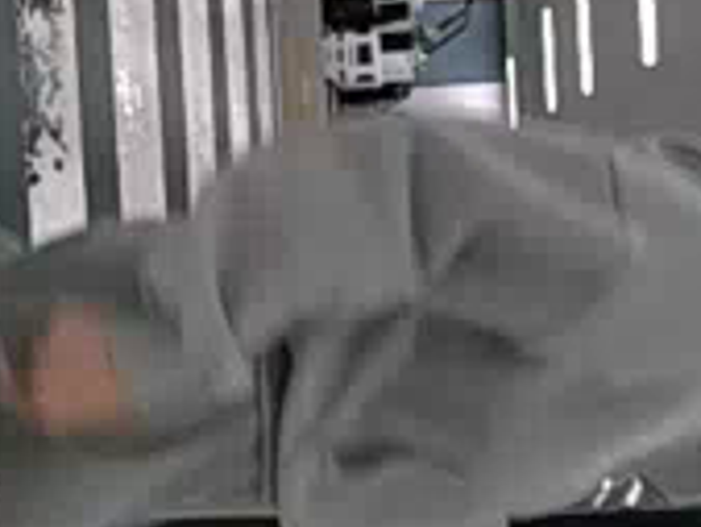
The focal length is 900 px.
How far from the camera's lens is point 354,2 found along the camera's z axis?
30.124 ft

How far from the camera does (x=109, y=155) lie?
3.01m

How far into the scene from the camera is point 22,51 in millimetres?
2363

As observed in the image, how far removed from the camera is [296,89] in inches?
282.46

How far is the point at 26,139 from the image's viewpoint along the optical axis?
7.768 ft

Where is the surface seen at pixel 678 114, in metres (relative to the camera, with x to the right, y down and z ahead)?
(2.063, -0.953, 5.730)

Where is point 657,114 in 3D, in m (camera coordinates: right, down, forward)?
(2.104, -1.038, 6.237)

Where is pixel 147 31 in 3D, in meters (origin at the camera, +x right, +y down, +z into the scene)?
(-0.801, -0.913, 3.448)

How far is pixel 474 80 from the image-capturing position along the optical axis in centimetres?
1183.8

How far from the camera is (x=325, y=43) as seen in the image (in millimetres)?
9085

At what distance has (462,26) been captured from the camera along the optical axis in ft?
38.81

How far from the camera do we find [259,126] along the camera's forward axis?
574.4 centimetres
